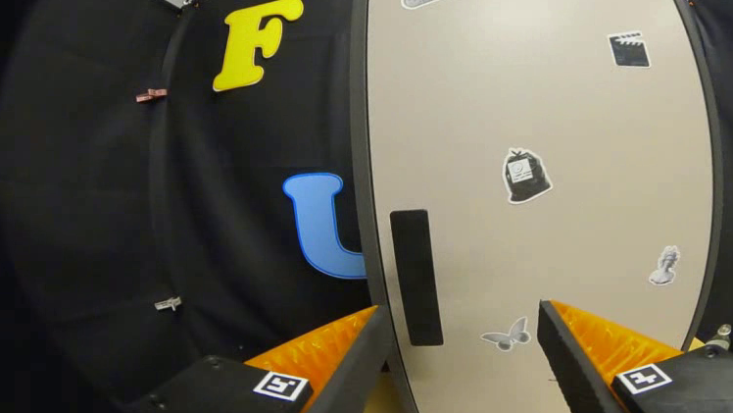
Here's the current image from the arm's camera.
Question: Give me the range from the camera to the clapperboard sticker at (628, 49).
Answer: That's 18.0 cm.

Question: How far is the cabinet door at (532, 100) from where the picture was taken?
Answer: Somewhere near 21.7 cm.

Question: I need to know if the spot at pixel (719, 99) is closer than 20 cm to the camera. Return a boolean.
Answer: false

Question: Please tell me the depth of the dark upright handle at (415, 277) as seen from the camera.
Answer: The dark upright handle at (415, 277) sits about 26.1 cm away.

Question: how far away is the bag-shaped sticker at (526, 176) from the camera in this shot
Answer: The depth is 22.7 cm.

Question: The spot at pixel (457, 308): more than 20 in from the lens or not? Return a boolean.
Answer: false

